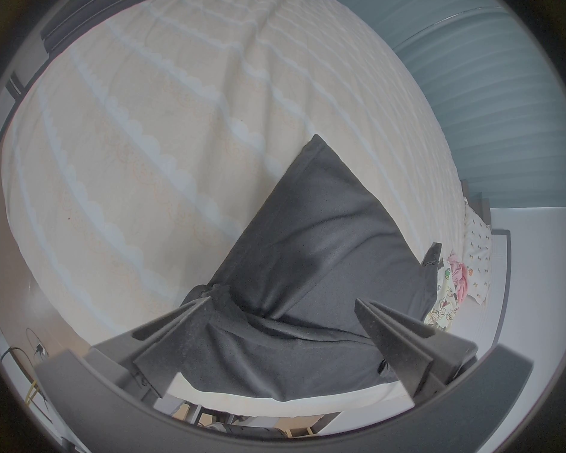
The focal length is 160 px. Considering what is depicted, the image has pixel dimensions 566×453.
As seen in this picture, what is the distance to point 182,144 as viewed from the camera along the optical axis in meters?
0.112

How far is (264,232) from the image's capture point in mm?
138

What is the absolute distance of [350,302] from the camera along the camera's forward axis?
7.55 inches

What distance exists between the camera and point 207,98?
11.6 centimetres

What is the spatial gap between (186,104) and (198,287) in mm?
172

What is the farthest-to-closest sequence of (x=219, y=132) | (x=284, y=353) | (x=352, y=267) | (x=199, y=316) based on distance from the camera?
(x=352, y=267)
(x=284, y=353)
(x=219, y=132)
(x=199, y=316)

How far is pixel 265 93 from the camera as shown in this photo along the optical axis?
0.464 ft

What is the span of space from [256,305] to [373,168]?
24.9 cm

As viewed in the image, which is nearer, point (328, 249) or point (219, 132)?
point (219, 132)

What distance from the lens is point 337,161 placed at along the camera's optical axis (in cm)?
16.3

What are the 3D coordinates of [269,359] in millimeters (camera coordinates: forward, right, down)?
(142, -15, 149)

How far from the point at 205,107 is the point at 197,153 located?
1.97 inches

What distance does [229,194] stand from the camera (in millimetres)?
133

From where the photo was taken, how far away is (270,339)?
0.138m

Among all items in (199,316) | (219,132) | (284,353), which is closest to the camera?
(199,316)

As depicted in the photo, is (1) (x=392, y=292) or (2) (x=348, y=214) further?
(1) (x=392, y=292)

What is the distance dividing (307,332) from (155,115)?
27.7cm

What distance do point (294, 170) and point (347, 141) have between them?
113mm

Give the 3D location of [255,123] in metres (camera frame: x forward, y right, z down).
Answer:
(0.138, -0.027, -0.103)

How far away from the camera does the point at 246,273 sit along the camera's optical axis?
0.133m

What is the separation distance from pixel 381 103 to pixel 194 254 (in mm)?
432

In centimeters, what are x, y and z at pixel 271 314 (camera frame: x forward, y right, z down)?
(14.1, -1.1, 8.7)

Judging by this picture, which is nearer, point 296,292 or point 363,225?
point 296,292
